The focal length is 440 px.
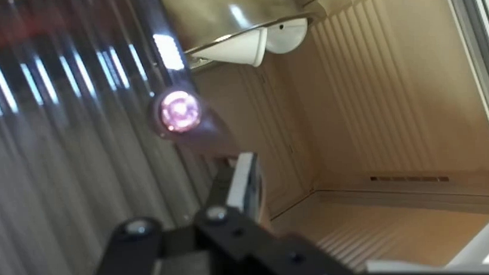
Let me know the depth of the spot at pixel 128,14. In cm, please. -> About 16.7 cm.
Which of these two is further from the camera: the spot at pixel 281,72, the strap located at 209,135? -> The spot at pixel 281,72.
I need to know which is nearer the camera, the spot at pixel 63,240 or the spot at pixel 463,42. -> The spot at pixel 63,240.
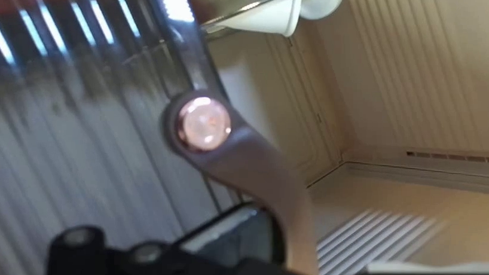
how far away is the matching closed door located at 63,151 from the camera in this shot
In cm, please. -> About 12.0 cm.
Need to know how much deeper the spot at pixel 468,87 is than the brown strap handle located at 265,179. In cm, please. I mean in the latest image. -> About 19.1 cm.
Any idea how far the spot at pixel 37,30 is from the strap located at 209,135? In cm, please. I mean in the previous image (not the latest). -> About 6.7 cm.
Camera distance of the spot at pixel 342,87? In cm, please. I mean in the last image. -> About 46.2 cm.
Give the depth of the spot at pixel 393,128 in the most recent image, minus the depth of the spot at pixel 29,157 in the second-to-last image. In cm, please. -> 27.3 cm.
